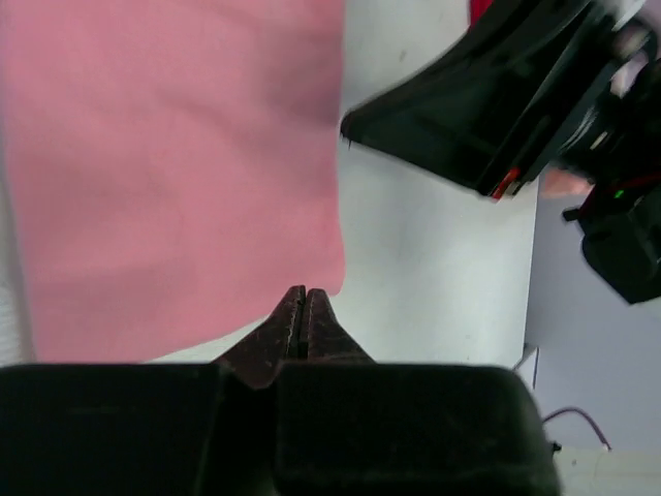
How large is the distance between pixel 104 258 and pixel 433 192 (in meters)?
0.333

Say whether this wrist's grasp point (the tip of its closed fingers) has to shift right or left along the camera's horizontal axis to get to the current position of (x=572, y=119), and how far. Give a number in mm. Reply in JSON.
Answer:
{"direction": "right", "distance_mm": 135}

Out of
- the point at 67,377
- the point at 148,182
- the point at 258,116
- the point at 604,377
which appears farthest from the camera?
the point at 604,377

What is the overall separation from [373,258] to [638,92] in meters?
0.226

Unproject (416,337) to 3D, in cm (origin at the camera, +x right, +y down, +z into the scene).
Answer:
(10.7, 9.7, 46.1)

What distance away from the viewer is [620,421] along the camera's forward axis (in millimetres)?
711

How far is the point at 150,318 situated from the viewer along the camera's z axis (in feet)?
0.782

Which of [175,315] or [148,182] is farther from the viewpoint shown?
[175,315]

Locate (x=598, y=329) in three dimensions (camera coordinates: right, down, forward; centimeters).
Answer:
(48.0, 13.4, 69.8)

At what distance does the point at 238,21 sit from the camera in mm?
253

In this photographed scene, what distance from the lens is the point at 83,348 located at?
0.216 meters

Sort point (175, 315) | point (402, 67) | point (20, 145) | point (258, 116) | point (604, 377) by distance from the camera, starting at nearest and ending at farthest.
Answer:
1. point (20, 145)
2. point (175, 315)
3. point (258, 116)
4. point (402, 67)
5. point (604, 377)

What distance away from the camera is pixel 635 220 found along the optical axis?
243 mm

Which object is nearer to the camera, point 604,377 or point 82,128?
point 82,128

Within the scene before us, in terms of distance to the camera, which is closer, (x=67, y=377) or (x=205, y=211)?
(x=67, y=377)

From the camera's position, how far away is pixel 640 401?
2.235ft

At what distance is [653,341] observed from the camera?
64.7 centimetres

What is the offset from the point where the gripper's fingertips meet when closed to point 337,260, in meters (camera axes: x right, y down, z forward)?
(0.018, -0.009, 0.198)

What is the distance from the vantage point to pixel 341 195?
0.341 meters

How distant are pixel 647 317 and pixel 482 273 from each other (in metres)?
0.320

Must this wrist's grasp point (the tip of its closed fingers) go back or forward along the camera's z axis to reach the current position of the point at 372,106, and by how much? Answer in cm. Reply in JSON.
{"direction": "forward", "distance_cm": 7.0}

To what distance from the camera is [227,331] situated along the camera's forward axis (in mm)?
278

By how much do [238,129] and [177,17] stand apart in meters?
0.070

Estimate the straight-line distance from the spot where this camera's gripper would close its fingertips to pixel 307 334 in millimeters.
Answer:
51

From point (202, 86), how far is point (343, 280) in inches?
7.55

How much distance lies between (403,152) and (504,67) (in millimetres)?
64

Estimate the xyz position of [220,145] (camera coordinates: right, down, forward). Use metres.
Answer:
(-0.065, -0.067, 0.256)
